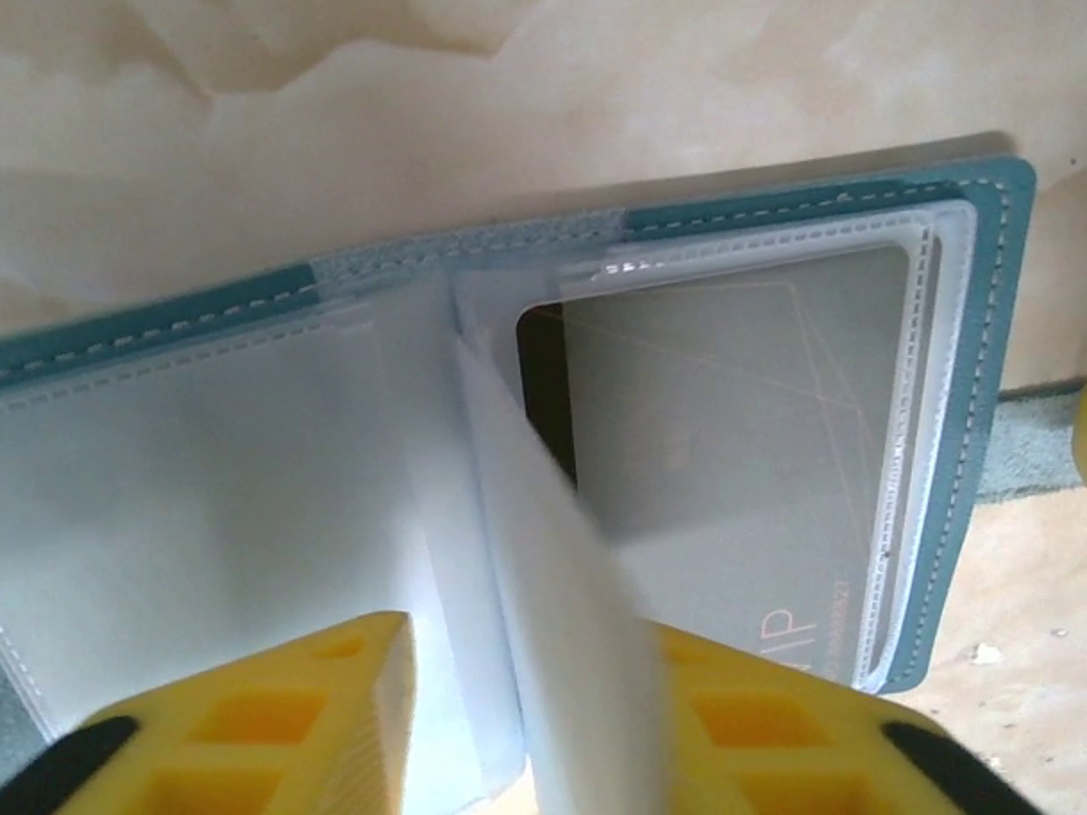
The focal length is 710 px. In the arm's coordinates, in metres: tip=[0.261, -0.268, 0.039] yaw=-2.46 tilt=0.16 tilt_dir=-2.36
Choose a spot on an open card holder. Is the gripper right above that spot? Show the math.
Open card holder: pixel (1002, 315)
Going straight down, the gripper lands at: (494, 583)
Offset right in the image: about 0.078 m
Offset up in the image: about 0.037 m
Image right, in the arm's axes = (cos(yaw), sin(yaw)) = (cos(-2.46), sin(-2.46)) = (-0.777, -0.630)
Image up, in the arm's axes = (-sin(yaw), cos(yaw)) = (0.630, -0.777)
Move = offset right * image right + offset up * image up = 0.078 * (-0.777, -0.630) + 0.037 * (0.630, -0.777) = (-0.037, -0.078) m
Target = tip + move = (0.261, -0.268) + (-0.037, -0.078) = (0.224, -0.346) m
Distance to move = sqrt((-0.037)^2 + (-0.078)^2) = 0.086 m
Lined up (within 0.02 m)? 0.086 >= 0.02, so no
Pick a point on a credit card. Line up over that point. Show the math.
Credit card: pixel (730, 422)
Going straight down, the gripper lands at: (494, 583)
Offset right in the image: about 0.035 m
Offset up in the image: about 0.024 m
Image right, in the arm's axes = (cos(yaw), sin(yaw)) = (cos(-2.46), sin(-2.46)) = (-0.777, -0.630)
Image up, in the arm's axes = (-sin(yaw), cos(yaw)) = (0.630, -0.777)
Move = offset right * image right + offset up * image up = 0.035 * (-0.777, -0.630) + 0.024 * (0.630, -0.777) = (-0.012, -0.041) m
Target = tip + move = (0.261, -0.268) + (-0.012, -0.041) = (0.249, -0.309) m
Distance to move = sqrt((-0.012)^2 + (-0.041)^2) = 0.043 m
Lined up to begin with (within 0.02 m)? 0.043 >= 0.02, so no
